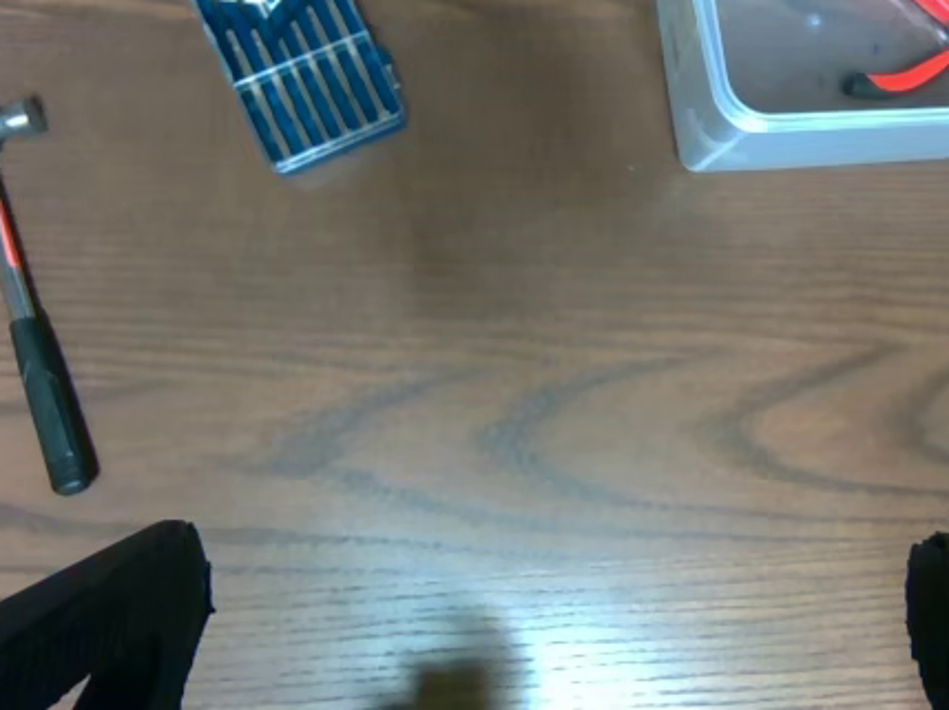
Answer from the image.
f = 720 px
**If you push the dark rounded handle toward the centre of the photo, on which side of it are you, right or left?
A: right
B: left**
B: left

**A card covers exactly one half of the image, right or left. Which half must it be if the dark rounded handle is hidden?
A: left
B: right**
A: left

